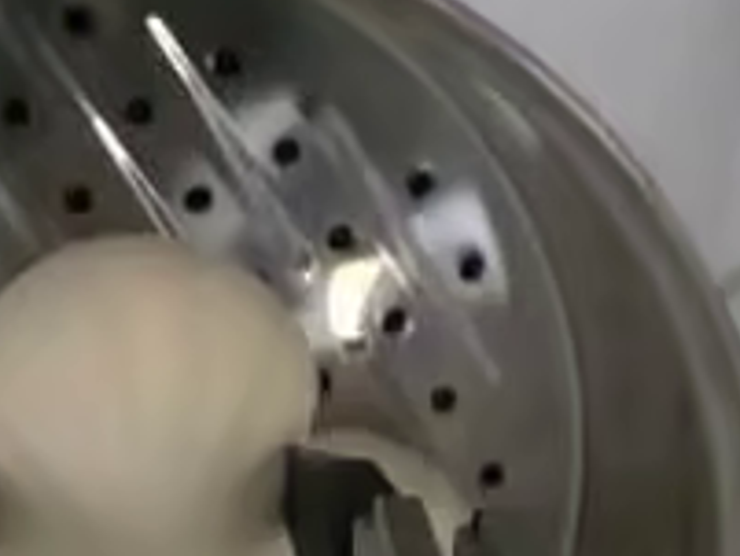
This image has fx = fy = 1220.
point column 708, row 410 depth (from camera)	9.8 inches
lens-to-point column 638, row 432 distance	11.4 inches
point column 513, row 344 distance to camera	12.2 inches
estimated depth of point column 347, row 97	11.1 inches
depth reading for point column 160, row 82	10.6 inches
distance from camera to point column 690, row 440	10.3 inches
